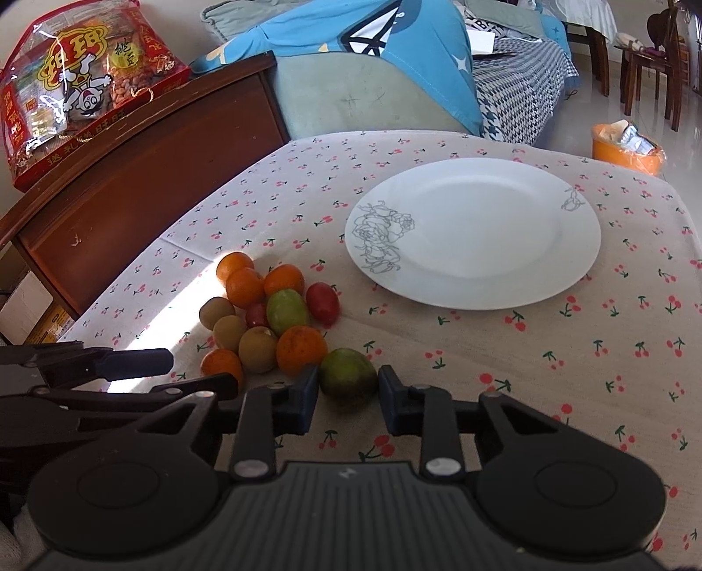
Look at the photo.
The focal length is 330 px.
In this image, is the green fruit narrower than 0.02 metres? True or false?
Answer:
False.
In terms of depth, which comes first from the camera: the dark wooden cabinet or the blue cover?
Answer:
blue cover
